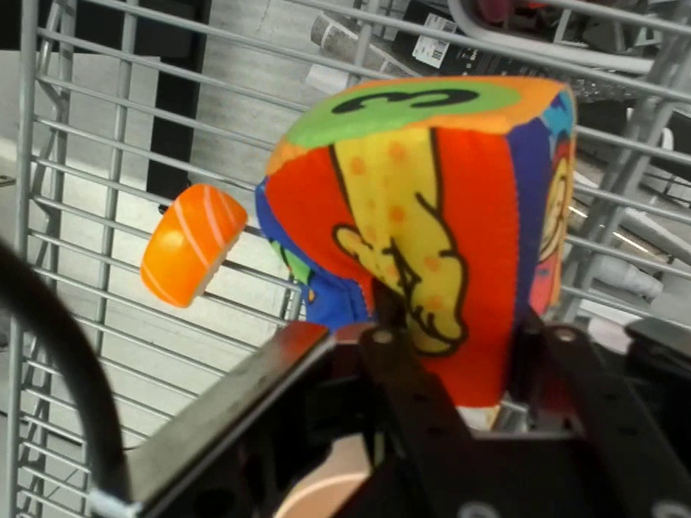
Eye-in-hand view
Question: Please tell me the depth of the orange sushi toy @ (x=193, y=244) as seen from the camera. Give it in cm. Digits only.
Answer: 22.8

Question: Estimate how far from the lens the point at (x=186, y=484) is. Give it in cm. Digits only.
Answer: 7.9

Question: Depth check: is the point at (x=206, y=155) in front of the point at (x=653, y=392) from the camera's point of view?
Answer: No

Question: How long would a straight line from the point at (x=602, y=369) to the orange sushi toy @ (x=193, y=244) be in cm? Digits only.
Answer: 16.9

